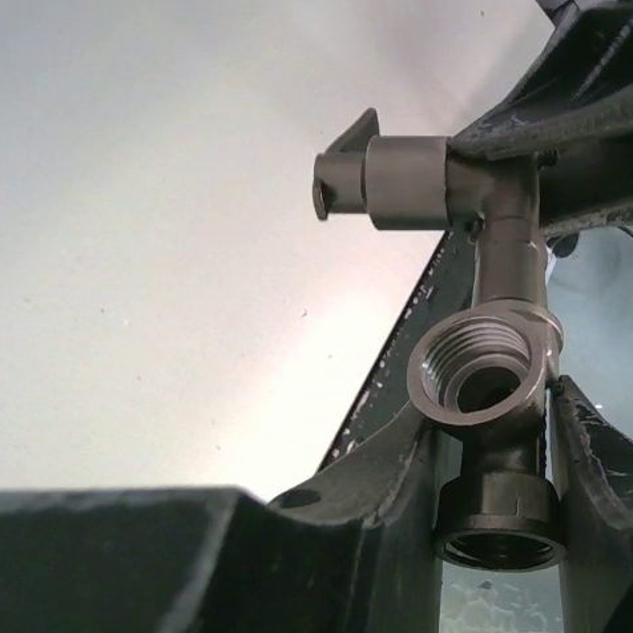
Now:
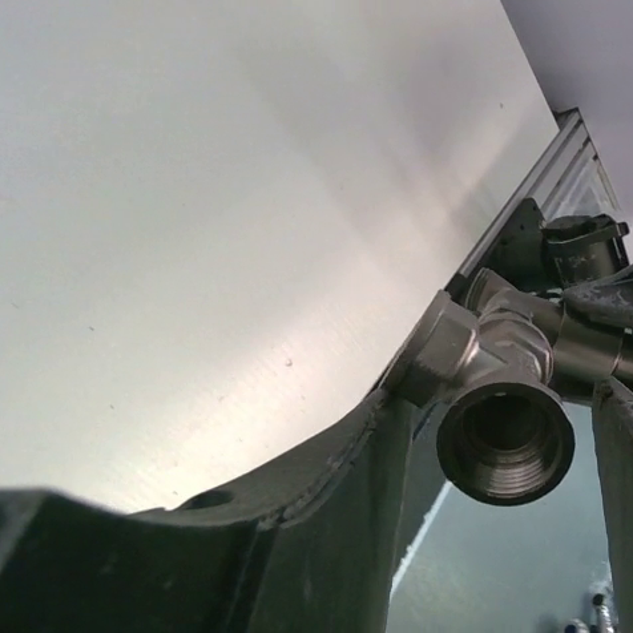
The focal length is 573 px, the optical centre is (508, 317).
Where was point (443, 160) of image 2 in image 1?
[427, 84]
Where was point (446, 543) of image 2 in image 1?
hidden
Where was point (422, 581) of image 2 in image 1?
hidden
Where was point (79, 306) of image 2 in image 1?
[85, 291]
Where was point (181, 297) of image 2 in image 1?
[181, 267]
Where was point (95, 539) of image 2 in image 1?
on the gripper
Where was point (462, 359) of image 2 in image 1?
moved
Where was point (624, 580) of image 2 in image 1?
on the gripper
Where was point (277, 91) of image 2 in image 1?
[232, 47]
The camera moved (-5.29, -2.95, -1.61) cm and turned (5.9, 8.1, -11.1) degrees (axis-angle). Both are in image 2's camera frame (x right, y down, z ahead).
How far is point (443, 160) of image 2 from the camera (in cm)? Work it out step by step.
Match in image 1: (427, 84)
Lens distortion: small
Corrected for the turn = (427, 84) rotated by (-5.9, -8.1, 11.1) degrees = (388, 127)
Parallax in x = 388 - 443 = -55 px
Pixels from centre = 388 - 508 = -120 px
Depth = (focal length * move right - pixels from centre * move ahead) / parallax = (573 * (-5.29) - (-120) * (-1.61)) / (-55) = (-3031.17 - 193.2) / (-55) = -3224.37 / (-55) = 58.6 cm
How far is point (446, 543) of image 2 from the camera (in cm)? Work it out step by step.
Match in image 1: hidden, so can't triangulate
Depth by eye: about 53.5 cm
